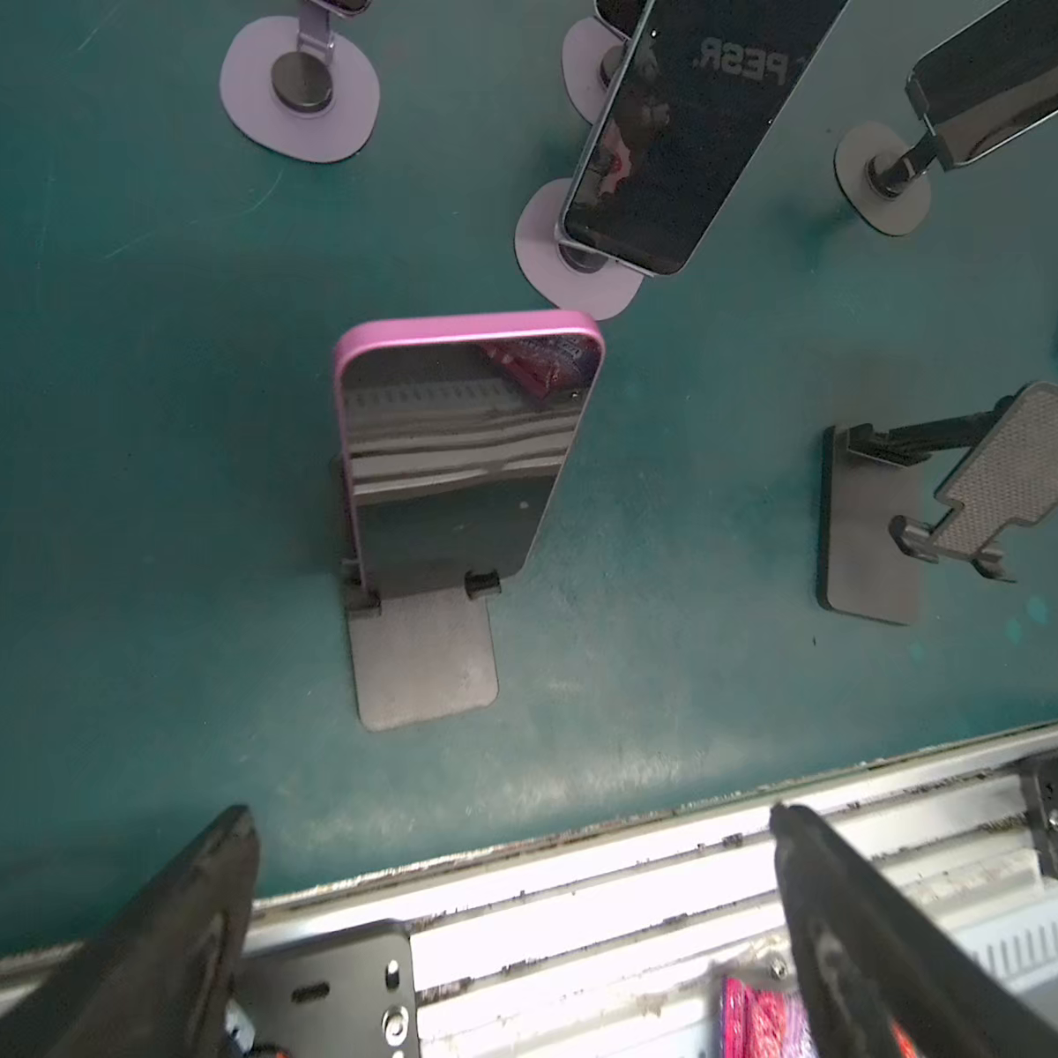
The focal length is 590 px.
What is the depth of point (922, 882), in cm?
35.2
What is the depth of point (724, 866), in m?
0.321
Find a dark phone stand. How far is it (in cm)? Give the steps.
Location: (301, 85)
Edge pixels: (231, 119), (367, 59)
Apparent size = √((367 - 231)² + (119 - 59)²) = 149 px
Real size ≈ 8.5 cm
Distance = focal length · real size / apparent size = 590 · 8.5 / 149 = 33.7 cm
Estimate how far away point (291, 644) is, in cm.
28.5
